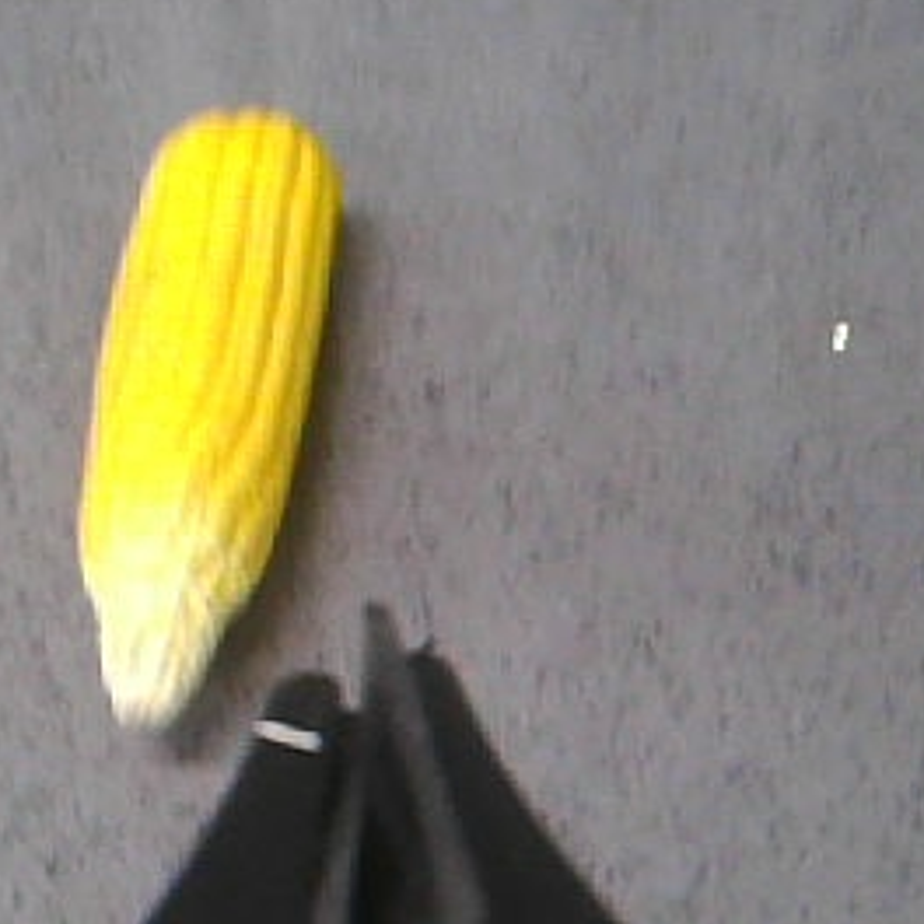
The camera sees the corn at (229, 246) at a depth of 41 centimetres.
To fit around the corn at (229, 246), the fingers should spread 5 centimetres.
